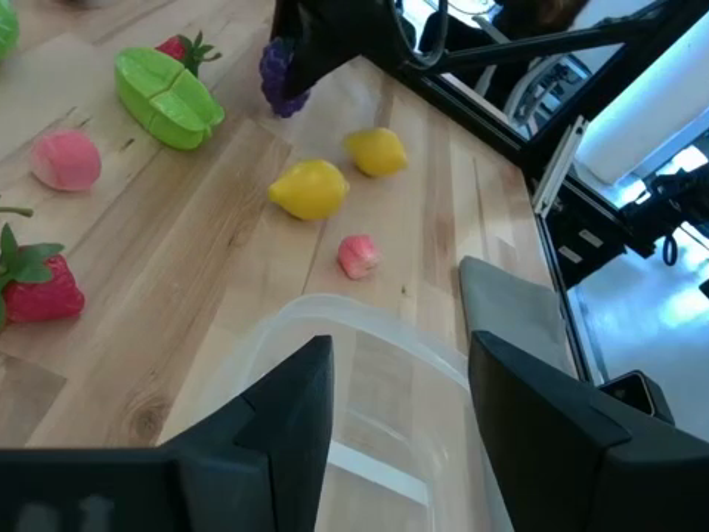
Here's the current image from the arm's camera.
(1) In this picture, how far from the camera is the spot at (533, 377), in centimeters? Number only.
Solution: 8.0
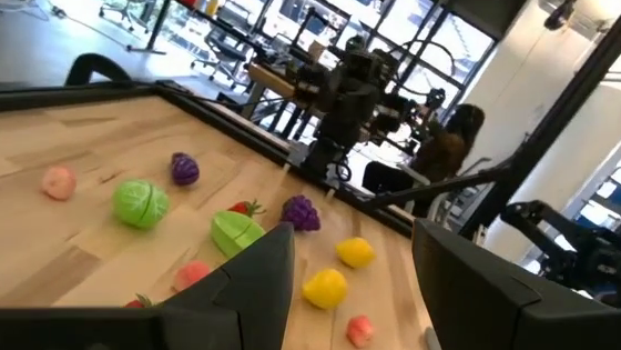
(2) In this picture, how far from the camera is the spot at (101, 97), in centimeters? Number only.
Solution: 57.8
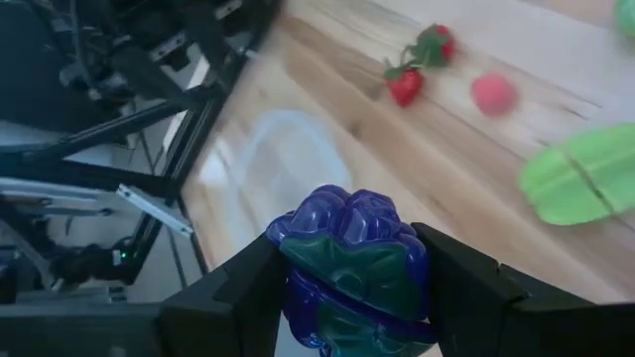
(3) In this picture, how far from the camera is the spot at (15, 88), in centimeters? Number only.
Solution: 292.8
